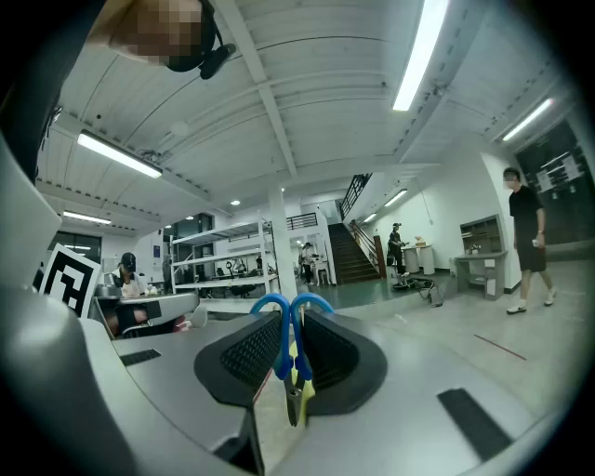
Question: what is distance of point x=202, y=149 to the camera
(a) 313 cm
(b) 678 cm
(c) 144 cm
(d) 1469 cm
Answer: c

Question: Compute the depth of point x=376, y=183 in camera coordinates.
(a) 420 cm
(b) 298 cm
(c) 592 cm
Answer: b

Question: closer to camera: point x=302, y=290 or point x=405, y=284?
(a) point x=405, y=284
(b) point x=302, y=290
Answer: a

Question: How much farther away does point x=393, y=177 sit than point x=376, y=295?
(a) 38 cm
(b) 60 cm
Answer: a

